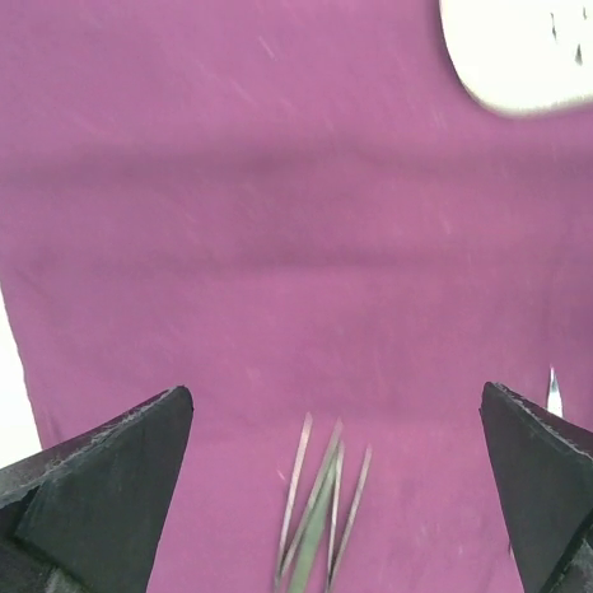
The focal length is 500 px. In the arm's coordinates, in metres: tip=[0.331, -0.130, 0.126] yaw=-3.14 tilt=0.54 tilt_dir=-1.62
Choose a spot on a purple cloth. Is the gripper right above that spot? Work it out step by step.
Purple cloth: at (252, 202)
Where the gripper would land: (337, 294)
Error right in the picture ≈ -0.040 m
Error up in the picture ≈ 0.045 m
Picture right, in the arm's axes = (cos(yaw), sin(yaw)) = (cos(-3.14), sin(-3.14)) = (-1.000, -0.002)
Picture up, in the arm's axes = (-sin(yaw), cos(yaw)) = (0.002, -1.000)
Move = error right × picture right + error up × picture up = -0.040 × (-1.000, -0.002) + 0.045 × (0.002, -1.000) = (0.040, -0.045) m
New position = tip + move = (0.331, -0.130) + (0.040, -0.045) = (0.371, -0.175) m
Length of the move = √(0.040² + (-0.045)²) = 0.060 m
Lined up (within 0.02 m)? 0.060 ≥ 0.02, so no
